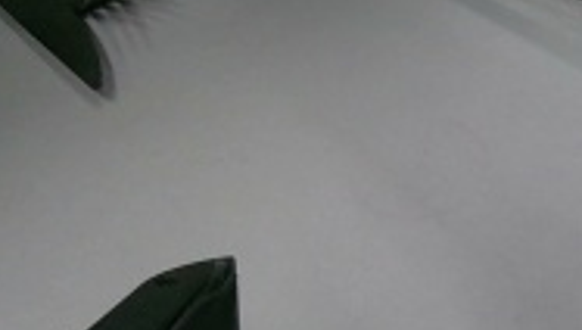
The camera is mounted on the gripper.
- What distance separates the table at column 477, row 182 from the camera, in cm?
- Approx. 17.5 cm.
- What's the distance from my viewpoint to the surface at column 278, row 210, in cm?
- Approx. 18.7 cm.
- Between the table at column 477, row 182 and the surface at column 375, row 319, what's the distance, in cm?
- Approx. 4.9 cm.
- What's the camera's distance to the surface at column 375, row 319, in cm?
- Approx. 15.4 cm.
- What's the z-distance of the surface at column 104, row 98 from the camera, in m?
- Approx. 0.247 m.
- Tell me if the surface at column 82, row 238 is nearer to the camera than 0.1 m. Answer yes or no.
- No.
